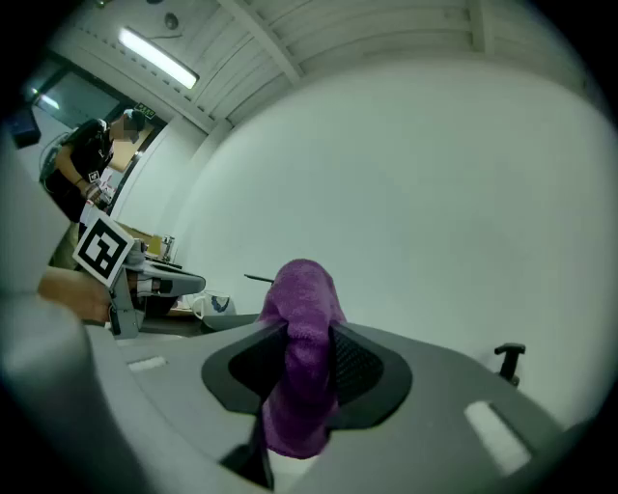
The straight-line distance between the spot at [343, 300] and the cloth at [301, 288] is 16.1 centimetres.
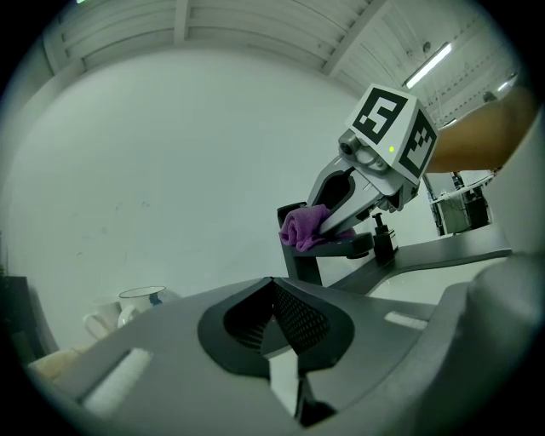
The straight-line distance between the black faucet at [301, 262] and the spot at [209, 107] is 48.1 centimetres.
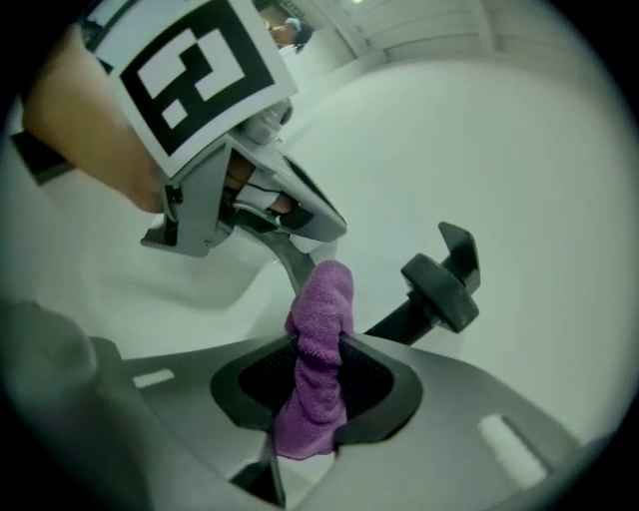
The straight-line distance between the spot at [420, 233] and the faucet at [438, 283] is 21.7 centimetres.
